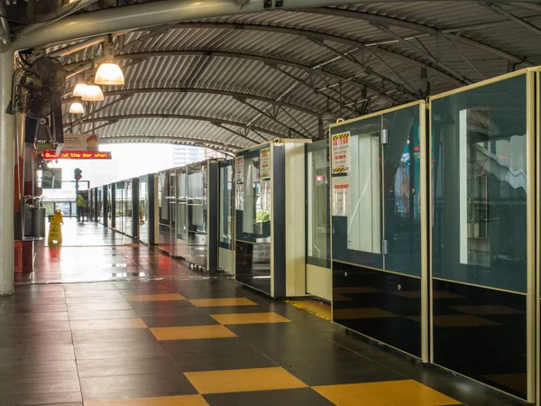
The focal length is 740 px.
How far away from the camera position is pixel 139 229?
26688 millimetres

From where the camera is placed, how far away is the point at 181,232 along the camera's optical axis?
18.0 metres

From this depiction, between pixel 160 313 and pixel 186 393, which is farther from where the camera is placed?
pixel 160 313

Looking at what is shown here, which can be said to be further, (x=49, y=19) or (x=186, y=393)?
(x=49, y=19)

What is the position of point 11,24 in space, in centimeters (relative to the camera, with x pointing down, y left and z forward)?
(-274, 399, 1141)

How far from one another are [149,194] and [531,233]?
1998 cm

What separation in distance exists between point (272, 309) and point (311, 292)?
87 cm

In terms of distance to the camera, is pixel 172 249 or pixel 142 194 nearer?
pixel 172 249

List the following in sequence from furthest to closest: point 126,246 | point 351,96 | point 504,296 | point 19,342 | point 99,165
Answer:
point 99,165, point 351,96, point 126,246, point 19,342, point 504,296

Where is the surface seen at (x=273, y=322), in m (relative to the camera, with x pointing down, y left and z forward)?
(1.48, -0.04, 9.17)

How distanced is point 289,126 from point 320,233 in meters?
32.0

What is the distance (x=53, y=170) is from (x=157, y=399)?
5076 centimetres

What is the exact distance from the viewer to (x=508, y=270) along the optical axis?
555 centimetres

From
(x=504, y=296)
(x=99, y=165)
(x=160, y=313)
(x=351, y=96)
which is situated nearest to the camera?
(x=504, y=296)

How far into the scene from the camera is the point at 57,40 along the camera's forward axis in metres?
11.5

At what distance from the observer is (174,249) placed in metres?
19.0

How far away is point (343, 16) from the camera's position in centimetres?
2252

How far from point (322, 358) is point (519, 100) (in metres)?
3.13

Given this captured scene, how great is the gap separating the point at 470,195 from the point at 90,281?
8816 mm

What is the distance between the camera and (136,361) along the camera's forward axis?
6.98 meters

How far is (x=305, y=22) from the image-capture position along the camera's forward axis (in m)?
24.2

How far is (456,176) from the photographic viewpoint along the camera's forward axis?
20.7ft

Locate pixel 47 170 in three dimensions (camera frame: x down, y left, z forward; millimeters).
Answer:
(-2302, 15609, 51844)
